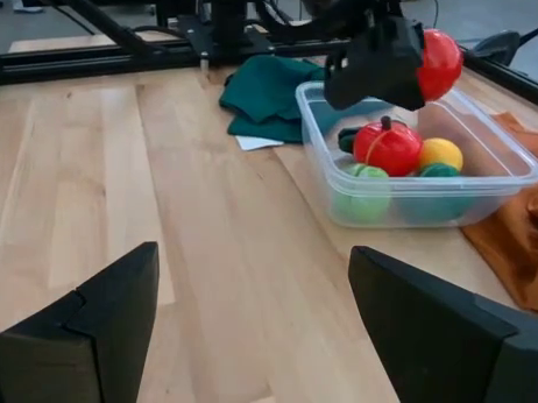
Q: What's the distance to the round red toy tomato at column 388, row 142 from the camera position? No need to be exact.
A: About 338 mm
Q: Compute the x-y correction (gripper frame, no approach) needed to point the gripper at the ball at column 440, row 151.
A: 197 mm to the right, then 28 mm down
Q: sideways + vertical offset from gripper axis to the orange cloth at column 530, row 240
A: 227 mm to the right, then 75 mm down
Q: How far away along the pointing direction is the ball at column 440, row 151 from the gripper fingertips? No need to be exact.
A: About 249 mm
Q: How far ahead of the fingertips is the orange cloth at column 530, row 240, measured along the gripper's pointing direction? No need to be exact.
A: About 161 mm
